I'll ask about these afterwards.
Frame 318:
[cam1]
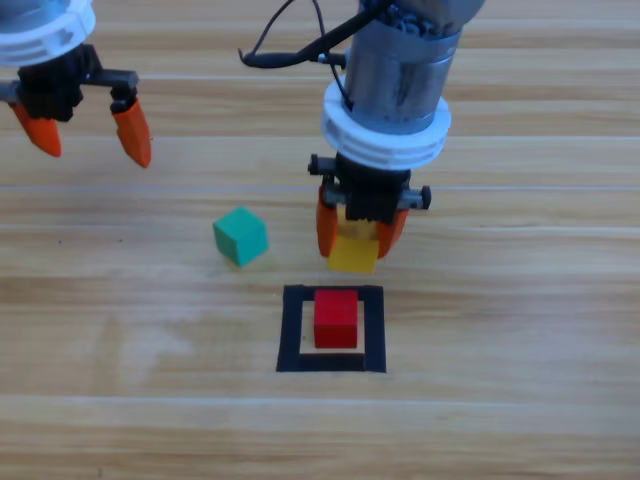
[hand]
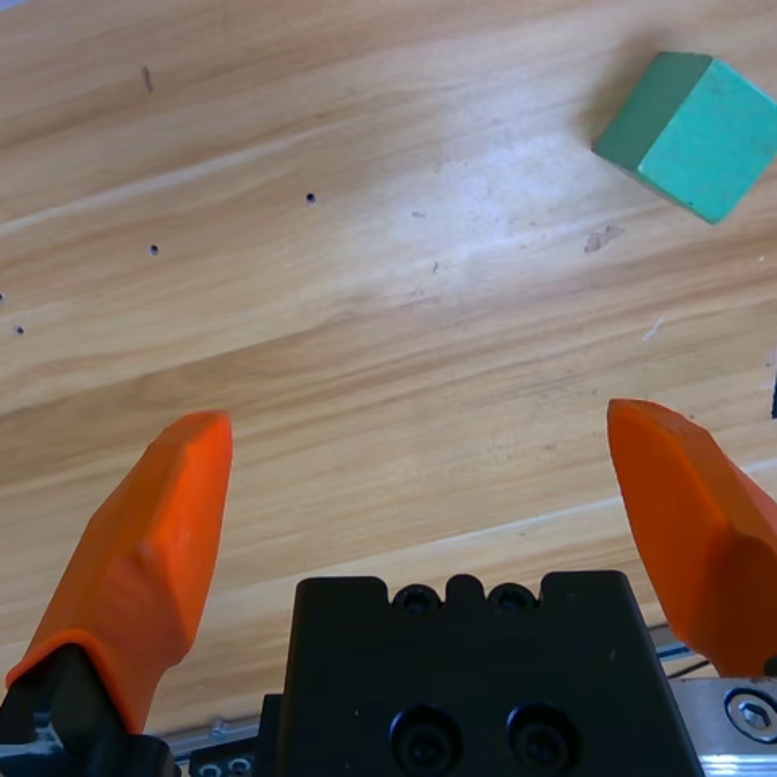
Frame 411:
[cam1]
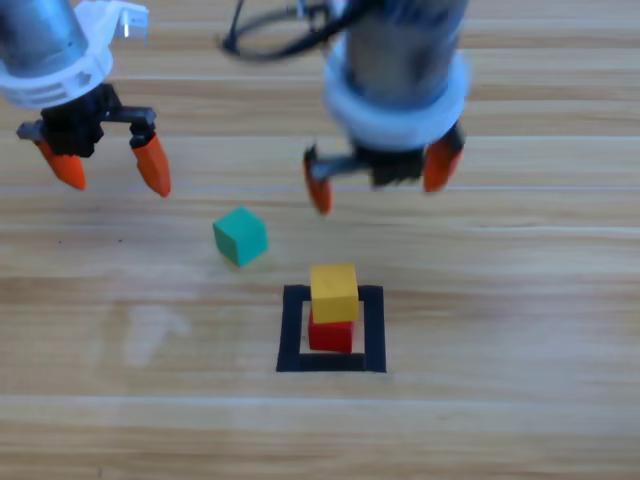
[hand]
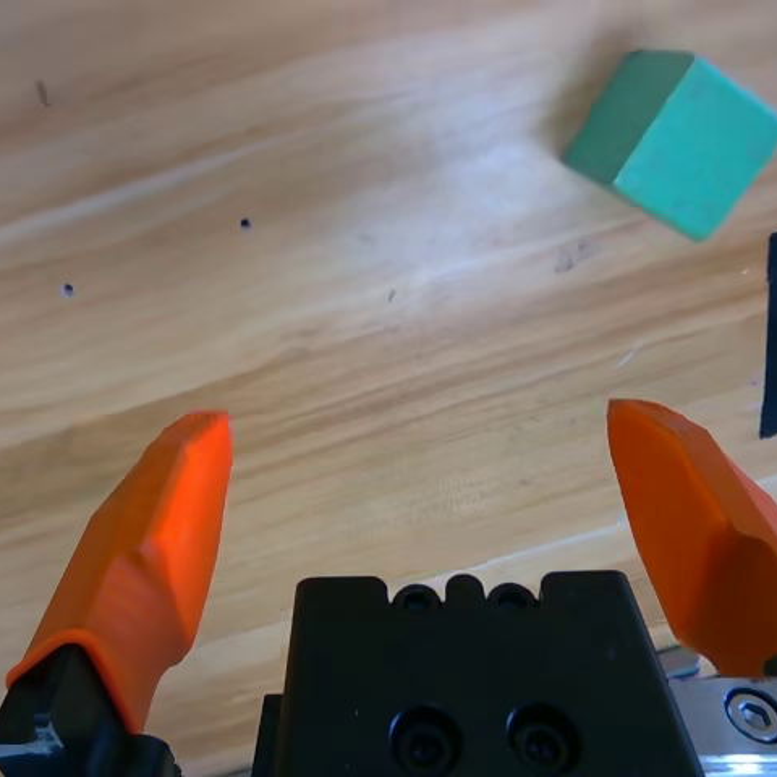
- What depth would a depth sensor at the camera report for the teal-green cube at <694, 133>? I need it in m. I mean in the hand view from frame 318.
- approximately 0.207 m
